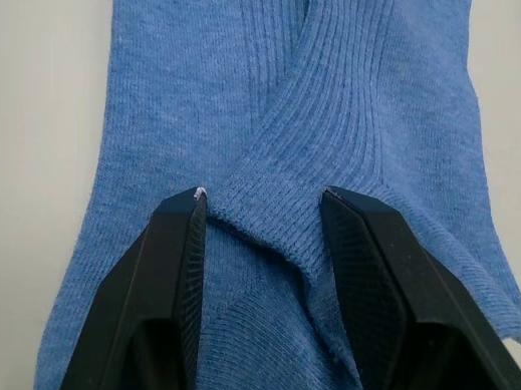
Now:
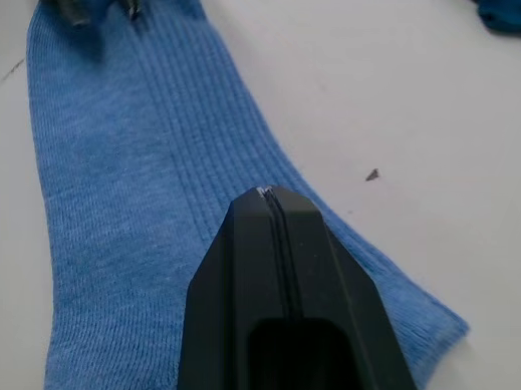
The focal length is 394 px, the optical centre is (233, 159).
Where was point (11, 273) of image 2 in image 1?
[13, 141]
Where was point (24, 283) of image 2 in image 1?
[26, 158]
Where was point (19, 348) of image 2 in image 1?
[6, 229]
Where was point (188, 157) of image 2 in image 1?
[244, 85]
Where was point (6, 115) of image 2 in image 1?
out of view
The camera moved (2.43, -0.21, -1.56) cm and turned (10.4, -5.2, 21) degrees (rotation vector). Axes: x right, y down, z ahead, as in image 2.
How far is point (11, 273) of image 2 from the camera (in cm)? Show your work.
Match in image 1: (13, 141)
Lens distortion: small
Corrected for the turn = (13, 141) rotated by (-10.4, 5.2, -21) degrees = (73, 283)
Disparity in x = 73 − 11 = 62 px
Pixels from centre = 73 − 233 = -160 px
Depth = (focal length × move right − pixels from centre × move ahead) / disparity = (394 × 2.43 − (-160) × (-1.56)) / 62 = (957.42 − 249.6) / 62 = 707.82 / 62 = 11.4 cm
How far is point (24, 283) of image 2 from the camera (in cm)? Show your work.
Match in image 1: (26, 158)
Lens distortion: small
Corrected for the turn = (26, 158) rotated by (-10.4, 5.2, -21) degrees = (89, 295)
Disparity in x = 89 − 24 = 65 px
Pixels from centre = 89 − 233 = -144 px
Depth = (focal length × move right − pixels from centre × move ahead) / disparity = (394 × 2.43 − (-144) × (-1.56)) / 65 = (957.42 − 224.64) / 65 = 732.78 / 65 = 11.3 cm
